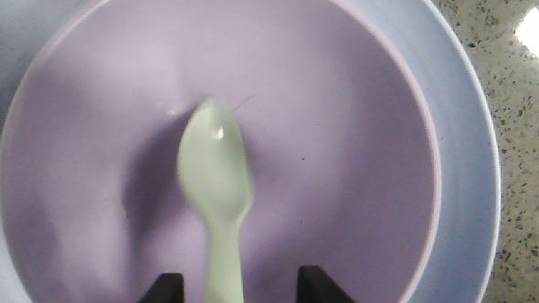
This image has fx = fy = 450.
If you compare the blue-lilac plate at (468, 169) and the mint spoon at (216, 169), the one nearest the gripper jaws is the mint spoon.
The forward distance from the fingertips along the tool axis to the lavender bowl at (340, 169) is 2.6 in.
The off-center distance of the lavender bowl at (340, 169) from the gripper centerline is 1.6 in right.
